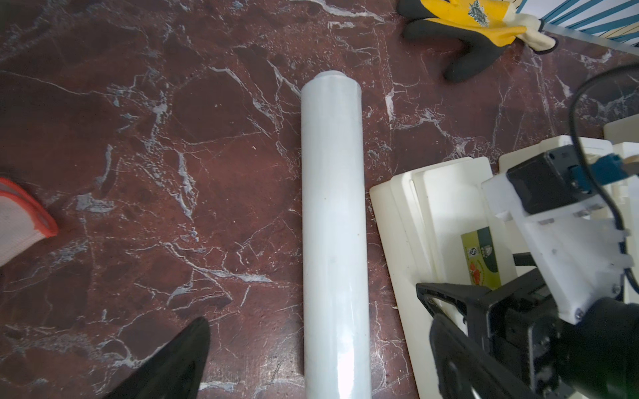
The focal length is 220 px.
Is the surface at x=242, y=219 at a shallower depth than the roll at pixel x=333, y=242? No.
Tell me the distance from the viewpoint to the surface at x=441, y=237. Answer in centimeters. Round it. Approximately 20 centimeters.
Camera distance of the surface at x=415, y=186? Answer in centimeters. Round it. Approximately 20 centimeters.
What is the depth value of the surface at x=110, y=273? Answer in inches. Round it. Approximately 8 inches.
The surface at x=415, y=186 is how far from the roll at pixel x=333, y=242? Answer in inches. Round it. Approximately 3 inches.
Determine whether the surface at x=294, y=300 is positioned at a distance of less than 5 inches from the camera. No.
